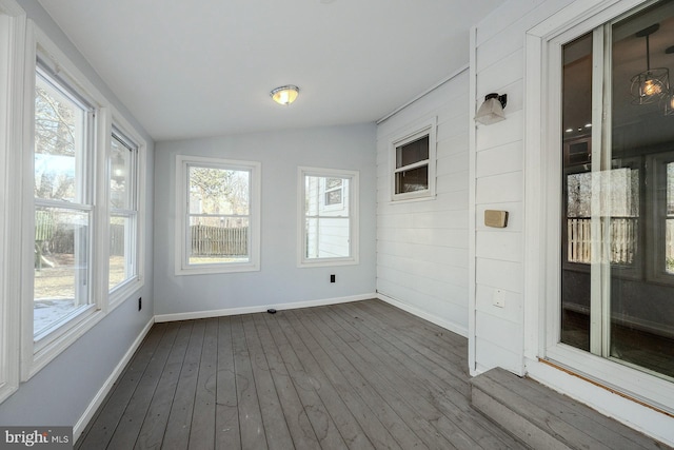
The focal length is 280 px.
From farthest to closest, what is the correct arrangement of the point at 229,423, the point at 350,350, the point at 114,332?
1. the point at 350,350
2. the point at 114,332
3. the point at 229,423

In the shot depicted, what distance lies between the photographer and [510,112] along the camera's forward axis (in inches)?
77.3

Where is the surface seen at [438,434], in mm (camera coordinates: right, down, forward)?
(599, 1236, 1681)

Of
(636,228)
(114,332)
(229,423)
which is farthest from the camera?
(114,332)

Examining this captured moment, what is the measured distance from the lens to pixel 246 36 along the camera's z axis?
1.84 m

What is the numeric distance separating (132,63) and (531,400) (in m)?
3.27

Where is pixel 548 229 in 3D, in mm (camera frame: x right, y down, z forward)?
(1334, 27, 1800)

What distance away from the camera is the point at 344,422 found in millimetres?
1792

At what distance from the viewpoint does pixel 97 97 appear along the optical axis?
6.36 ft

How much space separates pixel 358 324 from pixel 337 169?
2319mm

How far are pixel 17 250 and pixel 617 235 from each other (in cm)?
286

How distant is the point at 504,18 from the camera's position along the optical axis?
2.01 metres

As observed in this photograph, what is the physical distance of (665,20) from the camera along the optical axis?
1397mm

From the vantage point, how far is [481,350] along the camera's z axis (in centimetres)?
219

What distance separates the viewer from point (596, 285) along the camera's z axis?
5.33ft

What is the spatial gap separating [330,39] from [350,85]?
0.88m

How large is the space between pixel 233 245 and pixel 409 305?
2.58m

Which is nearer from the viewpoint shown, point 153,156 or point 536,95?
point 536,95

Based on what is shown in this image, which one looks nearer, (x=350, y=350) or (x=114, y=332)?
(x=114, y=332)

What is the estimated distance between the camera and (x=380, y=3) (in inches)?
71.1

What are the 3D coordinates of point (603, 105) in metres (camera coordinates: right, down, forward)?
(1.49, -0.66, 1.59)

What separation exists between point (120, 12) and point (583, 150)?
265 centimetres

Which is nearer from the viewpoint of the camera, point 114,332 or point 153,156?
point 114,332
